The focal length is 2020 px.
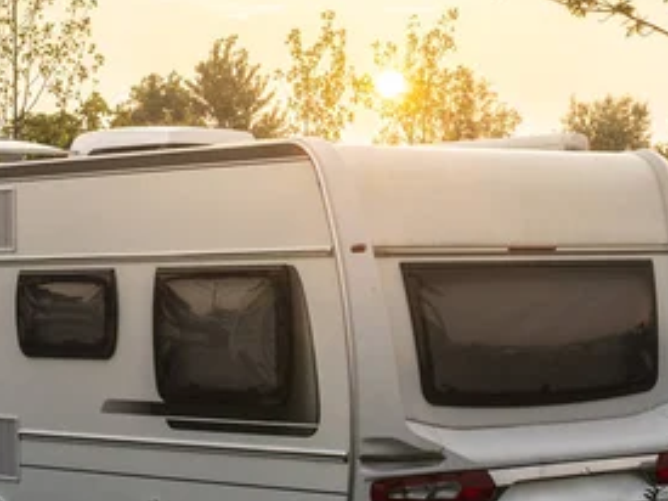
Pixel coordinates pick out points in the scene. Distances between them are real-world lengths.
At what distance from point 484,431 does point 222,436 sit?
1.21 m

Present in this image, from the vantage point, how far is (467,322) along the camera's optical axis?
9.20 metres

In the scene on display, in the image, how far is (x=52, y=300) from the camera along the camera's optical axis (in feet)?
33.6

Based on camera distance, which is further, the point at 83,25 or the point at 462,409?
the point at 83,25

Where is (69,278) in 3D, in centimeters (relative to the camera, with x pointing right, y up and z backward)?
(-134, -14, -1017)

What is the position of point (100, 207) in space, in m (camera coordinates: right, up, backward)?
(-1.17, 0.21, -10.08)

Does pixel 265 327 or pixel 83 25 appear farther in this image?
pixel 83 25

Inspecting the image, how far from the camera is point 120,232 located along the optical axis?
9946 mm

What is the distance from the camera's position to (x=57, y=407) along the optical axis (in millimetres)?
10182

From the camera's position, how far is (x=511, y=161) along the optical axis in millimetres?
9718

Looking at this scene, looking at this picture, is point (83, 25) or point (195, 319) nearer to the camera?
point (195, 319)

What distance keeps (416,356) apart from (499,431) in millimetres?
580

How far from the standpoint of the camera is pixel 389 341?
878cm

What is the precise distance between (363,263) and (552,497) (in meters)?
1.40

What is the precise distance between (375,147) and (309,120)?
34.7 metres

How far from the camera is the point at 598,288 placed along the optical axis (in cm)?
984

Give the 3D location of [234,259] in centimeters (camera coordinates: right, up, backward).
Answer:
(-46, -4, -934)

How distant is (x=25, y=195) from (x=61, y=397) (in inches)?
43.5

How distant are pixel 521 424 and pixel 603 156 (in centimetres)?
162

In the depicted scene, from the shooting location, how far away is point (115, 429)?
9859 mm

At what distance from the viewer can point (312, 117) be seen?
143 ft
